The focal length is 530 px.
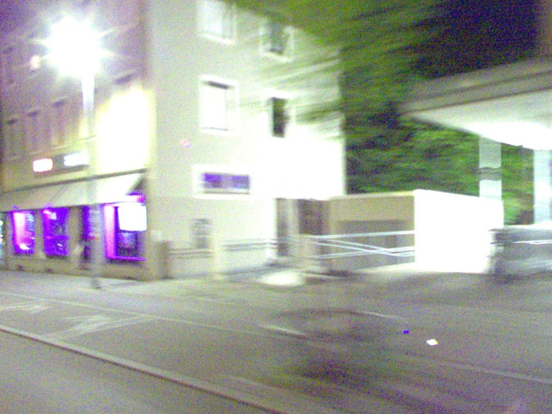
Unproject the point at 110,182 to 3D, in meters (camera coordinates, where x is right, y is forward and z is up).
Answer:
(-4.89, 15.84, 0.68)

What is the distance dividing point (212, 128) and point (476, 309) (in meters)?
10.4

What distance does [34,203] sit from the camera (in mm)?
18823

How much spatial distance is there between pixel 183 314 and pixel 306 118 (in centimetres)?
513

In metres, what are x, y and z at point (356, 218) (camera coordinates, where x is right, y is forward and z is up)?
(2.66, 17.28, -0.39)

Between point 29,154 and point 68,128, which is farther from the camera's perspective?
point 29,154

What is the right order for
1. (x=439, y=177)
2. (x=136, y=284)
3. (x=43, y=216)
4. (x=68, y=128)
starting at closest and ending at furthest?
(x=136, y=284), (x=68, y=128), (x=43, y=216), (x=439, y=177)

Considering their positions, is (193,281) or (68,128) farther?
(68,128)

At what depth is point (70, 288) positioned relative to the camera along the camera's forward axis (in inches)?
560

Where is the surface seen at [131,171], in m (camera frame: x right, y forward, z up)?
(-4.11, 15.27, 0.96)

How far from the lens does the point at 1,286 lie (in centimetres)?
1578

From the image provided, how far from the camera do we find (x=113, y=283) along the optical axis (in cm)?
1521

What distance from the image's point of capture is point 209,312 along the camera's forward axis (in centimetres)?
916

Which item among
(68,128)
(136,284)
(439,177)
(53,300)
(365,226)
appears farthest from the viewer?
(439,177)

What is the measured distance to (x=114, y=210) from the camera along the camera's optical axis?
17.7 metres

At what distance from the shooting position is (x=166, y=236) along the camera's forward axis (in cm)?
1491

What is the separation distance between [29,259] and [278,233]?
32.4 ft

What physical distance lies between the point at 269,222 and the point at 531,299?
411 inches

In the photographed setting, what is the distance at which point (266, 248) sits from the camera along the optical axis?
58.2 ft

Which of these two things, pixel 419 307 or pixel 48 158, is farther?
pixel 48 158

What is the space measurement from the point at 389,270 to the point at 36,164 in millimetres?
13718

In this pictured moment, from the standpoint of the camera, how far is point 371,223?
16911 millimetres

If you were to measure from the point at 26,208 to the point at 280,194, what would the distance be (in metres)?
8.93
